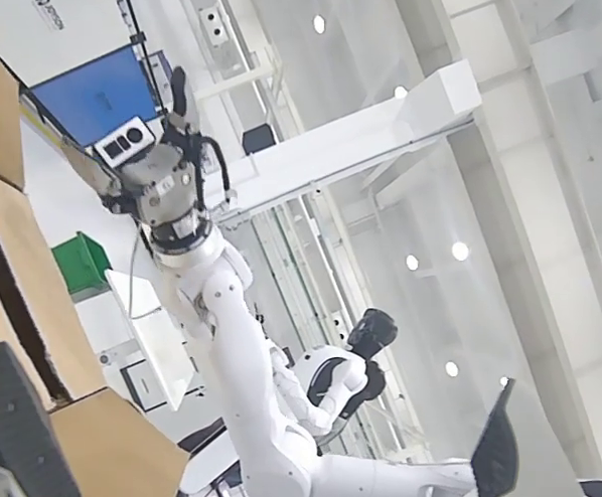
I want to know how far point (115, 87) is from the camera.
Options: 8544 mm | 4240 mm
4240 mm

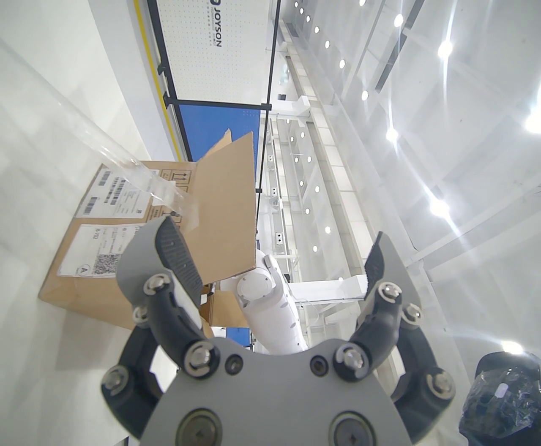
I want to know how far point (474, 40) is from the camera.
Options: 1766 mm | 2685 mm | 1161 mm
2685 mm

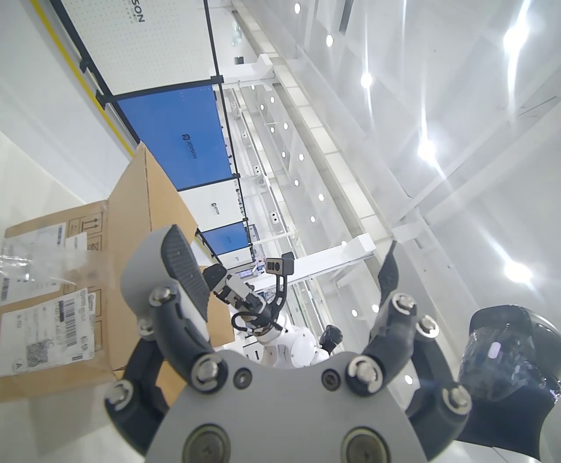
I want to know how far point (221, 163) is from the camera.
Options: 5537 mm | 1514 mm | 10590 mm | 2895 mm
2895 mm

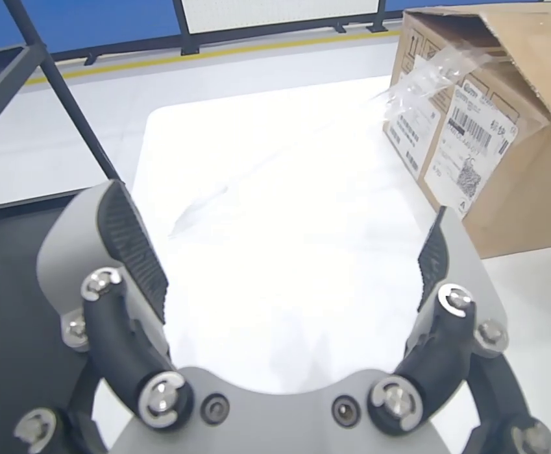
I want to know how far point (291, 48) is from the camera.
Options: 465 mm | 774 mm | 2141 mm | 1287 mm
2141 mm

